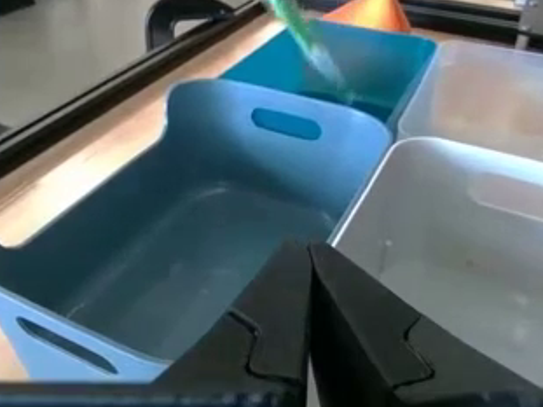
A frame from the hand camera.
Estimate the distance between the camera and pixel (30, 25). (Unit: mm)
Answer: The camera is 3135 millimeters from pixel (30, 25).
Straight-line distance, pixel (460, 177) to pixel (171, 334) (mm)?
Answer: It comes to 172 millimeters.
Distance of pixel (421, 156) relative to pixel (30, 25) (mm)?
Answer: My estimate is 3334 millimeters.
What margin of depth does pixel (154, 130) have over pixel (114, 206) (mm)?
Answer: 146 millimeters, approximately.
